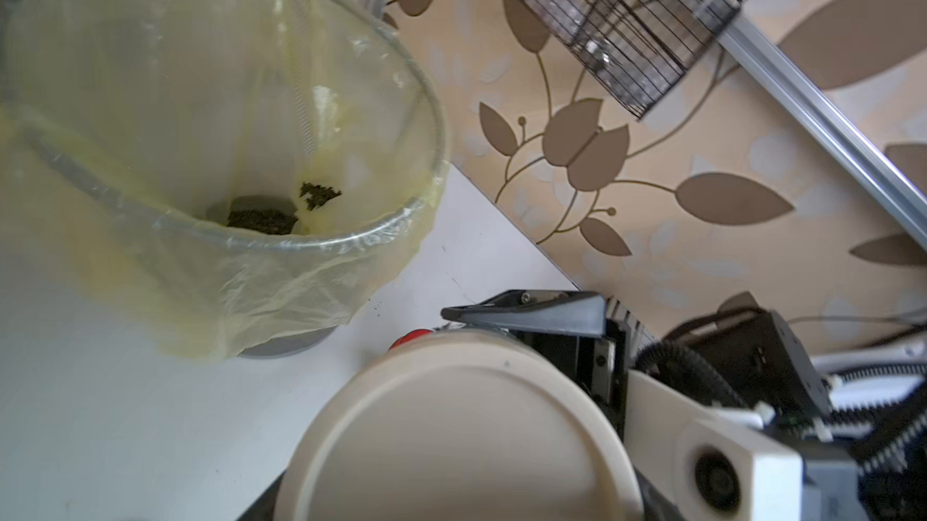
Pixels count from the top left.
I need to point straight at the yellowish plastic liner at pixel (440, 148). How much left/right, how much up/down?
(A) 17 millimetres to the left and 50 millimetres down (B) 17 millimetres to the left and 50 millimetres up
Answer: (B)
In gripper-forward terms, how far away is the yellowish plastic liner at pixel (440, 148) from the tips?
(A) 810 millimetres (B) 443 millimetres (C) 242 millimetres
Answer: (C)
